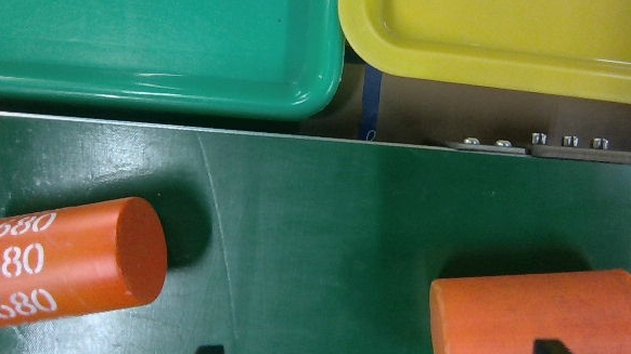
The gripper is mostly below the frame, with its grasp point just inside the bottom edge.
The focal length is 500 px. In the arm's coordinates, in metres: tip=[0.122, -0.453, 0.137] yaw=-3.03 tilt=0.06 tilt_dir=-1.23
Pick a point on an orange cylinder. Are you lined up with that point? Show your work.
Orange cylinder: at (91, 258)
Where the gripper would land: (366, 289)
Offset right in the image ≈ -0.106 m
Offset up in the image ≈ 0.025 m
Image right, in the arm's axes = (cos(yaw), sin(yaw)) = (cos(-3.03), sin(-3.03)) = (-0.994, -0.111)
Image up, in the arm's axes = (-sin(yaw), cos(yaw)) = (0.111, -0.994)
Move = offset right × image right + offset up × image up = -0.106 × (-0.994, -0.111) + 0.025 × (0.111, -0.994) = (0.108, -0.013) m
Goal = tip + move = (0.122, -0.453) + (0.108, -0.013) = (0.230, -0.466) m
Length of the move = √(0.108² + (-0.013)²) = 0.109 m
Lined up (within 0.02 m)? 0.109 ≥ 0.02, so no
